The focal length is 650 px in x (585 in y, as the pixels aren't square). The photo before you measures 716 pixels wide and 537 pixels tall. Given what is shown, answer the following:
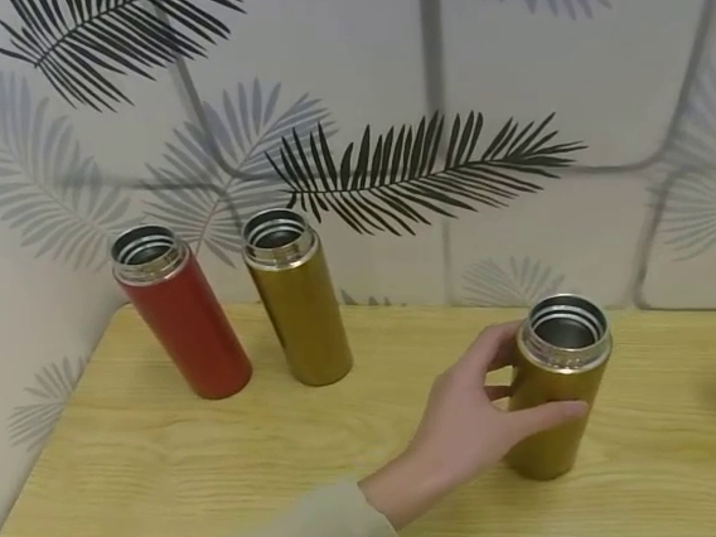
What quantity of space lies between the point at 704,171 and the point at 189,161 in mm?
447

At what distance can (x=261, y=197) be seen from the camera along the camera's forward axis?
632 millimetres

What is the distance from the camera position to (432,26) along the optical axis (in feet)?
1.577

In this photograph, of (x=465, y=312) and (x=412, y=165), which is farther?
(x=465, y=312)

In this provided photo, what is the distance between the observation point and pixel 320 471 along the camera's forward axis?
0.579 m

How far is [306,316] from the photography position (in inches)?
23.24

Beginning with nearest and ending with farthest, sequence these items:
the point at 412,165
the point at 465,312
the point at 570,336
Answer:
1. the point at 570,336
2. the point at 412,165
3. the point at 465,312

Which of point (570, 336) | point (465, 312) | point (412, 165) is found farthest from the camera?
point (465, 312)

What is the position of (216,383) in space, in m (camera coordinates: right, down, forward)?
(-0.139, 0.126, 0.647)

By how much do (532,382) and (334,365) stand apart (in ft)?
0.802

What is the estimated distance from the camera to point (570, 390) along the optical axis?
1.435 ft

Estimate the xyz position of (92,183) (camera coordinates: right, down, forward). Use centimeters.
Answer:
(-24.8, -8.7, 64.5)

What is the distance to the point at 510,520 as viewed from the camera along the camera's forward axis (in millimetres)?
514

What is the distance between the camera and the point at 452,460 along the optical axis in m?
0.408

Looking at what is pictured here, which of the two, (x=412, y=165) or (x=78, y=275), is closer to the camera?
(x=412, y=165)

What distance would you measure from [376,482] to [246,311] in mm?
374

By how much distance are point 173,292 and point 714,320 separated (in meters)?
0.525

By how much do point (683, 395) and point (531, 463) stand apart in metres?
0.173

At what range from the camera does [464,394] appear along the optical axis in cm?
42.9

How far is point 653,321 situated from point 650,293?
0.034 metres

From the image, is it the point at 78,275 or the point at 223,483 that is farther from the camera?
the point at 78,275

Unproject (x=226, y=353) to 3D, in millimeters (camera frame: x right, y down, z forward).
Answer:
(-127, 91, 636)

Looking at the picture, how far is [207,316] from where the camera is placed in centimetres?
59.5
